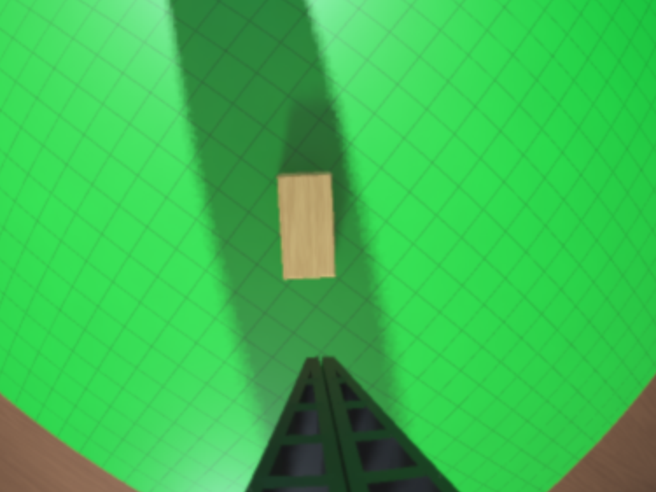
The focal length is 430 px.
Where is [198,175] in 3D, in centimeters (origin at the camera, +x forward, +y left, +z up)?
(24.2, 7.6, 4.2)

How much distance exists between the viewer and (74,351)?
0.26m

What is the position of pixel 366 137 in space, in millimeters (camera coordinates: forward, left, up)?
(245, -23, 64)

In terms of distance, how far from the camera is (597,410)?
12.40 inches

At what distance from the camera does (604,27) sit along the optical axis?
0.24 m

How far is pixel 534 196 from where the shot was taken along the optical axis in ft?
0.86

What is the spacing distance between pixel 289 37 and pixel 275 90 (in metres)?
0.03

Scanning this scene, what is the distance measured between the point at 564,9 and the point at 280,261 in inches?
10.27

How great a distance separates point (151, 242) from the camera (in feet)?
0.82

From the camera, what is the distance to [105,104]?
0.23 meters

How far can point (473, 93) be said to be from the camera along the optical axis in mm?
243

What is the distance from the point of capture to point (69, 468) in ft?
3.23

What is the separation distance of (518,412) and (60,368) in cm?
35.9
